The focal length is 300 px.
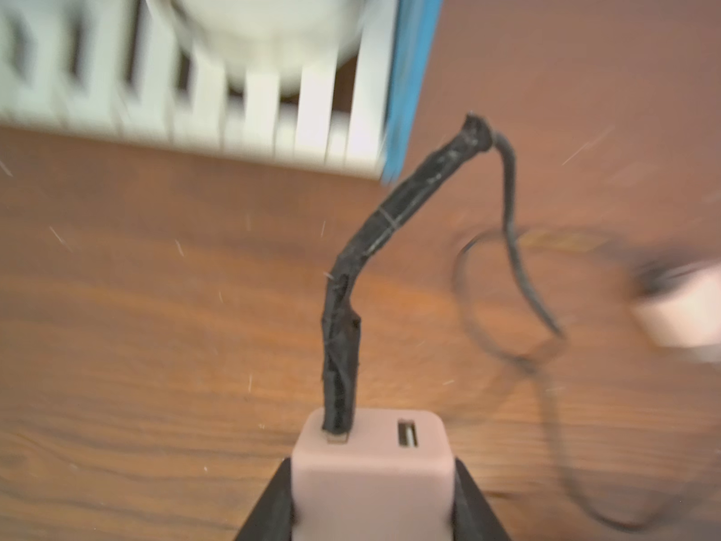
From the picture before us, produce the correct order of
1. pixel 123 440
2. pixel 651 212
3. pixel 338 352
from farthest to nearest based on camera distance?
pixel 651 212 > pixel 123 440 > pixel 338 352

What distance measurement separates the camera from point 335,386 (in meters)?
0.072

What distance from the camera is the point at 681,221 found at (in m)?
0.206

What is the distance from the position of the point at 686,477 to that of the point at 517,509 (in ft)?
0.422

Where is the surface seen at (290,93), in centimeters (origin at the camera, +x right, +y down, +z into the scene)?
(-4.2, -10.0, 19.4)

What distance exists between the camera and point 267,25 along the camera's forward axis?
15.5cm

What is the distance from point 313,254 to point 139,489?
6.70 inches

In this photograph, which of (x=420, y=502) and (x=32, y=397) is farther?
(x=32, y=397)

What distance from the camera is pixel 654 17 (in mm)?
218

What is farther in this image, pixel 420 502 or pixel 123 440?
pixel 123 440

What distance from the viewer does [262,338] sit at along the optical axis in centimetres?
19.7

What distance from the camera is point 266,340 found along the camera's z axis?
197 mm

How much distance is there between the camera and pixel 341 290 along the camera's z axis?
69 millimetres

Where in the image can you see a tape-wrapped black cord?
(344, 290)

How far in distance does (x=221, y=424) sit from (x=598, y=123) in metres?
0.313

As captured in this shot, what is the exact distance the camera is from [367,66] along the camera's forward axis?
0.609ft

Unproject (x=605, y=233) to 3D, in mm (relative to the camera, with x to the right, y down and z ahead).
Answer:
(171, -23, 207)

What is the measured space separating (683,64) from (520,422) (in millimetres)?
261

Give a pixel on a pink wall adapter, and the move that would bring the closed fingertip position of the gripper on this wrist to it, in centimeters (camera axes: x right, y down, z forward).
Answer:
(370, 444), offset (-0.1, -1.4, -1.6)
